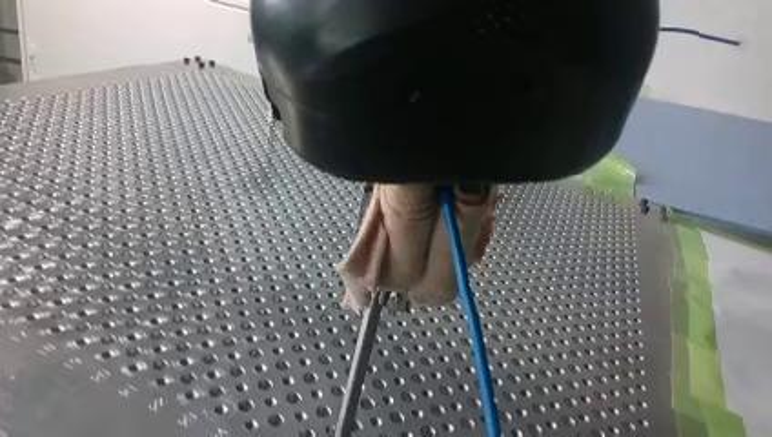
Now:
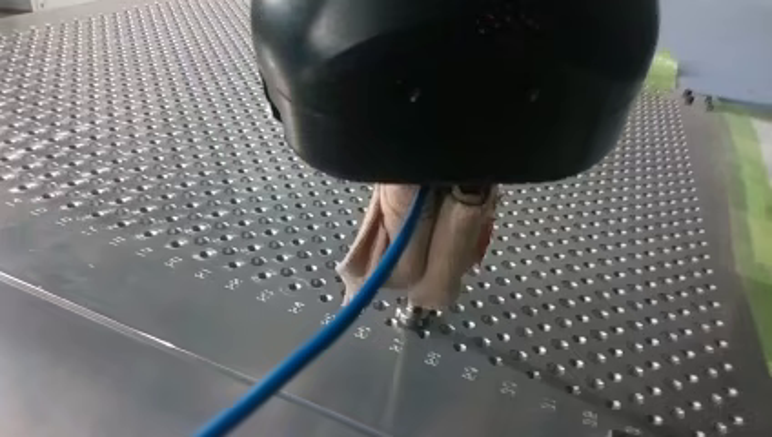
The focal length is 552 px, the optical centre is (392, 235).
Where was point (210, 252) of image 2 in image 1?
[140, 365]
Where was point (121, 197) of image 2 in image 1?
[61, 298]
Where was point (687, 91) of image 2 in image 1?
[643, 201]
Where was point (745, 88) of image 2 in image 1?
[700, 199]
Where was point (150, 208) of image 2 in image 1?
[89, 312]
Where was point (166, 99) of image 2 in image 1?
[128, 187]
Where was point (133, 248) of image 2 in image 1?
[62, 358]
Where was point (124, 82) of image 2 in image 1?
[89, 167]
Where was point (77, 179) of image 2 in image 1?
[19, 275]
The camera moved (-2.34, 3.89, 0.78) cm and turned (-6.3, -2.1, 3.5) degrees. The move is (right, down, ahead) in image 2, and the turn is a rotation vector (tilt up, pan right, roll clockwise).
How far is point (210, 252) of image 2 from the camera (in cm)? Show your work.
Match in image 1: (140, 365)
Lens distortion: small
With the camera's turn undone = (140, 365) rotated by (6.3, 2.1, -3.5) degrees = (175, 315)
Disparity in y = 315 - 252 = 63 px
Pixels from centre = 315 - 235 = 80 px
Depth = (focal length · move down - pixels from centre · move ahead) / disparity = (552 · 3.89 - 80 · 0.78) / 63 = (2147.28 - 62.4) / 63 = 2084.88 / 63 = 33.1 cm
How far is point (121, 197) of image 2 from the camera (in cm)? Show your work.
Match in image 1: (61, 298)
Lens distortion: small
With the camera's turn undone = (61, 298) rotated by (6.3, 2.1, -3.5) degrees = (93, 255)
Disparity in y = 255 - 197 = 58 px
Pixels from centre = 255 - 235 = 20 px
Depth = (focal length · move down - pixels from centre · move ahead) / disparity = (552 · 3.89 - 20 · 0.78) / 58 = (2147.28 - 15.6) / 58 = 2131.68 / 58 = 36.8 cm
